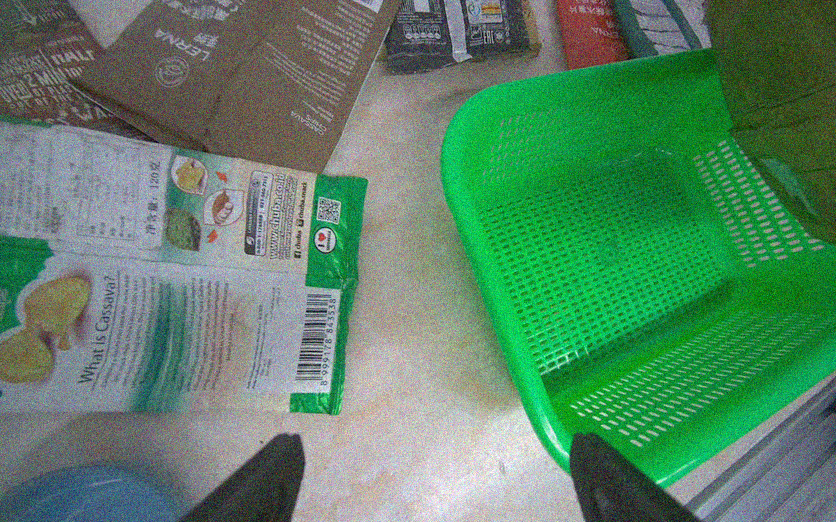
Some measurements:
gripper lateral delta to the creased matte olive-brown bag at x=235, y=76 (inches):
left: 6.0
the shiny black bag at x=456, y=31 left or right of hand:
right
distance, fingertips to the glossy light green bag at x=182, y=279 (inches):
8.4
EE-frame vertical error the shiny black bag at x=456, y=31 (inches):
up: 6.2
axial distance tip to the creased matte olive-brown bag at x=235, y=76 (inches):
8.4
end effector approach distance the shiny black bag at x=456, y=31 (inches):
11.6
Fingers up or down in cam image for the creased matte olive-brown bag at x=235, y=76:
up
